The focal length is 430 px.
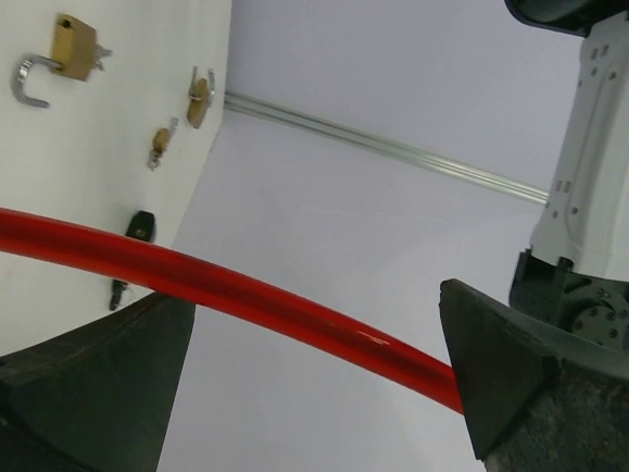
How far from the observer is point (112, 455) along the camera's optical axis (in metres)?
0.092

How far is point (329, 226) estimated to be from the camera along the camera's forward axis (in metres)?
0.919

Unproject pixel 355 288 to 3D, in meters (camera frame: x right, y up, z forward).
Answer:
(0.083, -0.106, 0.858)

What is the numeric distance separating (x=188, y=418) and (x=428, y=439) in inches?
16.31

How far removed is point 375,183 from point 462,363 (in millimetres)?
903

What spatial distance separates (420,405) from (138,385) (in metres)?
0.757

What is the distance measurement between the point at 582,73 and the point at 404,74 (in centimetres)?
61.4

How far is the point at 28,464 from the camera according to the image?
6.8cm

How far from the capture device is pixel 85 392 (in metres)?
0.082

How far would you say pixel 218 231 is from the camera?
0.858 m

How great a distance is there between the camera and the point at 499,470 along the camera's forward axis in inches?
3.93

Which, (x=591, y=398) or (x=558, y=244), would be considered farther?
(x=558, y=244)

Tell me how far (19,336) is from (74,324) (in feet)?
0.344

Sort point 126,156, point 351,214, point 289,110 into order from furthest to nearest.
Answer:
point 289,110
point 351,214
point 126,156

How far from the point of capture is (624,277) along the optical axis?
305mm

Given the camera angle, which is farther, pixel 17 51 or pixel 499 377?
pixel 17 51

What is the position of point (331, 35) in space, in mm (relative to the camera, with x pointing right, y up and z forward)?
(34, 398, 842)

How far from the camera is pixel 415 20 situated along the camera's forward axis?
0.790 metres

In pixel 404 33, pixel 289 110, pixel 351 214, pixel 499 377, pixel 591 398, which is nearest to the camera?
pixel 591 398

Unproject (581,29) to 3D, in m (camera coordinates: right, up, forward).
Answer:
(0.205, 0.158, 0.322)

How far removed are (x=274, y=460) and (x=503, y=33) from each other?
0.854 m

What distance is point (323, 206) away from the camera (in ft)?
3.091

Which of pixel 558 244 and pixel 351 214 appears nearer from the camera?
pixel 558 244
